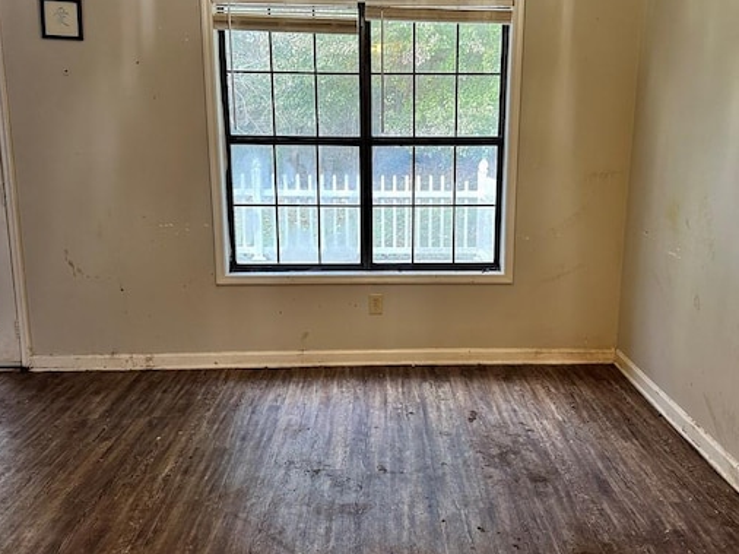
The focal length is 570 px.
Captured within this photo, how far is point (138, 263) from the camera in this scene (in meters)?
3.37

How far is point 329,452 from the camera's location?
259 centimetres

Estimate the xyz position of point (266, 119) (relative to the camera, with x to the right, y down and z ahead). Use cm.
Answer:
(-59, -91, 327)

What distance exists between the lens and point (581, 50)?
3054 mm

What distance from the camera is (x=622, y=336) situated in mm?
3354

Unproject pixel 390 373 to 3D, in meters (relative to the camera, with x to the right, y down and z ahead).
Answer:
(0.13, 0.57, 3.39)

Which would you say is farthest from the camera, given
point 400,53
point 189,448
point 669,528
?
point 400,53

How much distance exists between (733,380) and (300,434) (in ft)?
6.23

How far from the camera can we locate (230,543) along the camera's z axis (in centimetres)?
204

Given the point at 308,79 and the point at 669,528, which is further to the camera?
the point at 308,79

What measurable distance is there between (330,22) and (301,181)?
0.90 metres

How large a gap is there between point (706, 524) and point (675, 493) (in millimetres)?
185

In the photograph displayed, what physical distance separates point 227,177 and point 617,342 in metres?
2.54

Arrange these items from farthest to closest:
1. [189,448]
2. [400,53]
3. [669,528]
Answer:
1. [400,53]
2. [189,448]
3. [669,528]

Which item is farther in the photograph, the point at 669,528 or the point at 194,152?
the point at 194,152

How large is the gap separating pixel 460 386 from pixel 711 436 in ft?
4.11

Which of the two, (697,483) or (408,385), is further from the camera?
(408,385)

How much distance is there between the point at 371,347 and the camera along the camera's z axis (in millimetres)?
3508

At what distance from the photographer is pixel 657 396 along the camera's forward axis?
2.90 meters

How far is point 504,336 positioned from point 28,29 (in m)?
3.16

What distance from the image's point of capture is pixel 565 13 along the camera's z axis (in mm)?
3010

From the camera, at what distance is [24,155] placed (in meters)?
3.22

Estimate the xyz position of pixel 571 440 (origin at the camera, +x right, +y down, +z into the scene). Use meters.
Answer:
(0.94, 0.76, 2.63)
